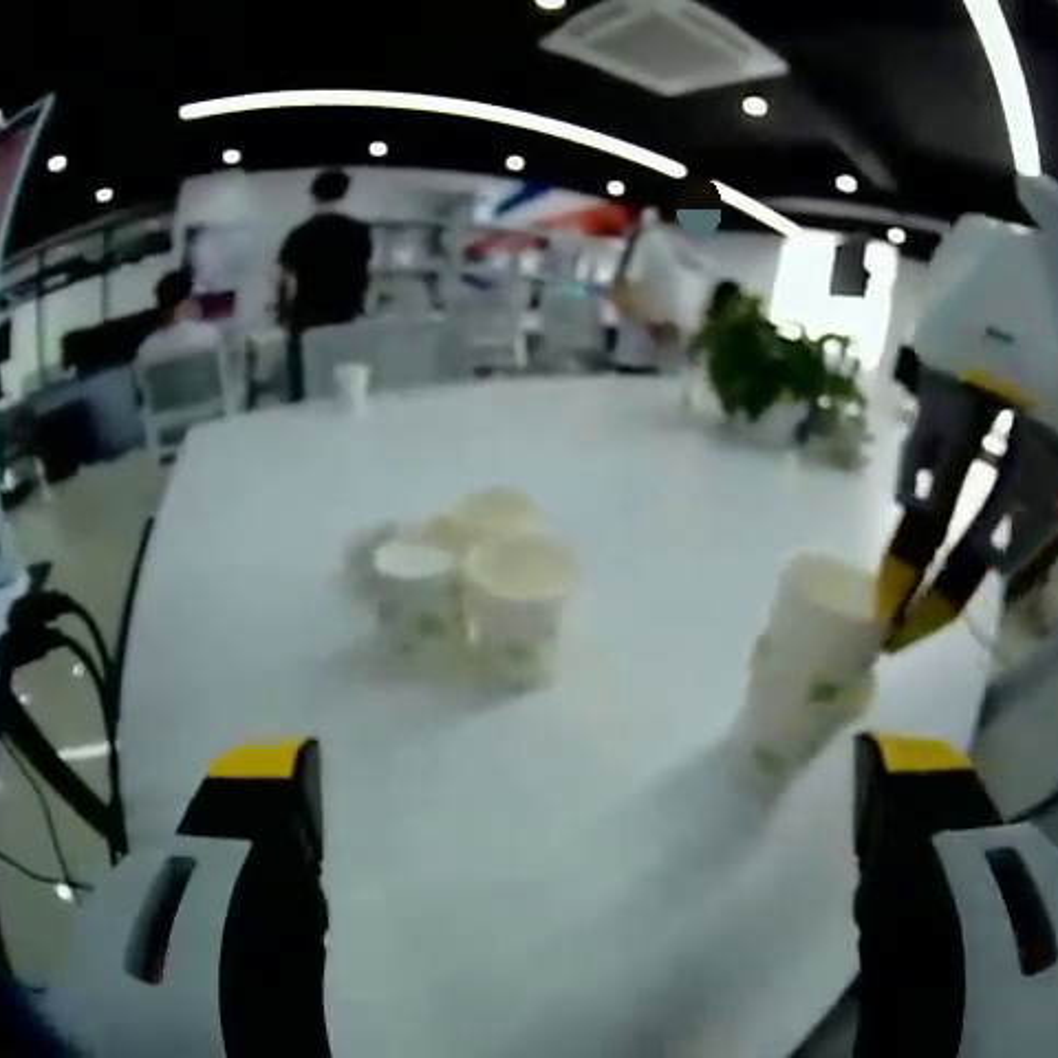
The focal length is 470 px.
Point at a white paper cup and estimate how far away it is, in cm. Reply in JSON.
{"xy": [519, 578], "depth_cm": 28.0}
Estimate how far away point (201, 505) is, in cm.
46.6
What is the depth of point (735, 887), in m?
0.188
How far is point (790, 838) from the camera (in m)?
0.212
